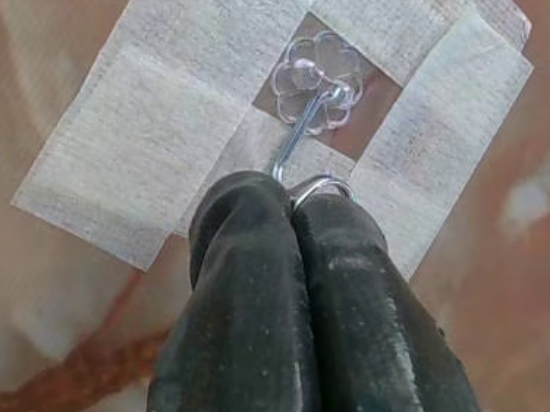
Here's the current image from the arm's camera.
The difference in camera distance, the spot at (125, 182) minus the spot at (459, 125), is -32 millimeters.
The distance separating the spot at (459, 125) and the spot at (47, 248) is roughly 107 millimeters.
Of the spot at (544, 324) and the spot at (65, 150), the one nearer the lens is the spot at (65, 150).
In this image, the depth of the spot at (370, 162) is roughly 149 millimeters.
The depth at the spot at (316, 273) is 70 millimeters.
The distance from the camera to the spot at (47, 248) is 124 millimeters.
